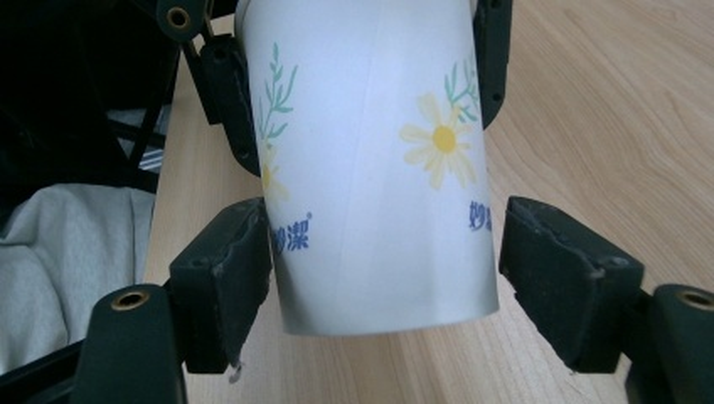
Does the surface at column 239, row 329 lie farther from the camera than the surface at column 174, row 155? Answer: nope
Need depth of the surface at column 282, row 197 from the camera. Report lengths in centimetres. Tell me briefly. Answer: Somewhere near 8.0 cm.
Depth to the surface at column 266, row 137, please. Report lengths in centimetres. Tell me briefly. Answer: About 8.3 cm.
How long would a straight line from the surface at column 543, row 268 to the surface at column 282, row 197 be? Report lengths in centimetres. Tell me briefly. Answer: Approximately 5.8 cm.
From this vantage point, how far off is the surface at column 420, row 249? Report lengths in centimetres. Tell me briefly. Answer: Roughly 7.3 cm.
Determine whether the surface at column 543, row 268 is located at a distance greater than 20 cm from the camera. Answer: nope
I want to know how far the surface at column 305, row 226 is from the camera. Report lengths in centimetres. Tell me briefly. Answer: 7.6 cm from the camera.
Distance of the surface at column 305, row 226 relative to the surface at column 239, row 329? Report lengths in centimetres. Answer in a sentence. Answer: It comes to 2.5 cm.
